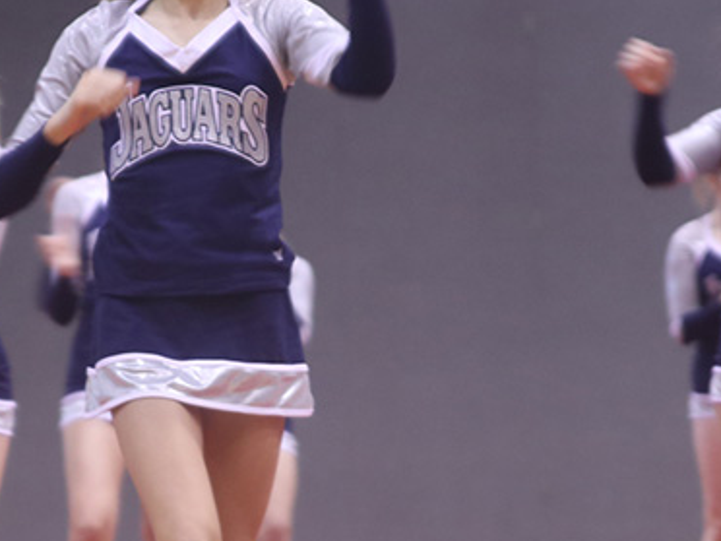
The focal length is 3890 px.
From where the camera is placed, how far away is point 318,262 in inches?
802

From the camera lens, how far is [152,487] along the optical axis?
6415 mm

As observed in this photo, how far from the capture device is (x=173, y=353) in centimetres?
655

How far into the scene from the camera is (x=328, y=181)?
20382 mm

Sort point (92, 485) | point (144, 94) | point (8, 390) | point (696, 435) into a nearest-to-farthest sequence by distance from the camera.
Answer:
point (144, 94) < point (8, 390) < point (92, 485) < point (696, 435)

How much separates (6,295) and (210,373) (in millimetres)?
14165

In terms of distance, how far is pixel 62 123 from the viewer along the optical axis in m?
6.48

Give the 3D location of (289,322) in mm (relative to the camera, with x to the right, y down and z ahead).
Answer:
(-124, 92, 6849)

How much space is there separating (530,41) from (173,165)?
13.7m

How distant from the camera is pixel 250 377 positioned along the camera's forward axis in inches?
261

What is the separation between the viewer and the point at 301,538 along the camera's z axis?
20307 millimetres

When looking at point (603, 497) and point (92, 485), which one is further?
point (603, 497)

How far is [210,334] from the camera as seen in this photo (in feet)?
21.6

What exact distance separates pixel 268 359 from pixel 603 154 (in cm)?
1356

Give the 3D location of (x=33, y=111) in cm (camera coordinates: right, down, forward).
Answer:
(-59, -29, 706)

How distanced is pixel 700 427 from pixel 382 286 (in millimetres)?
6774

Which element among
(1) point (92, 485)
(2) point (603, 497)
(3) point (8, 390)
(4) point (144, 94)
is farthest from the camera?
(2) point (603, 497)

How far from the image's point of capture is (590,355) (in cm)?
2014

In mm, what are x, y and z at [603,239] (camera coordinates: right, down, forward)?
(1255, -160, 20174)

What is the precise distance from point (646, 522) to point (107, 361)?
13.6 meters

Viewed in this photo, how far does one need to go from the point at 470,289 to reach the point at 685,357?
3.83ft

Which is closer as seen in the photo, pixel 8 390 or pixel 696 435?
pixel 8 390

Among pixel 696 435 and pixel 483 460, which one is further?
pixel 483 460
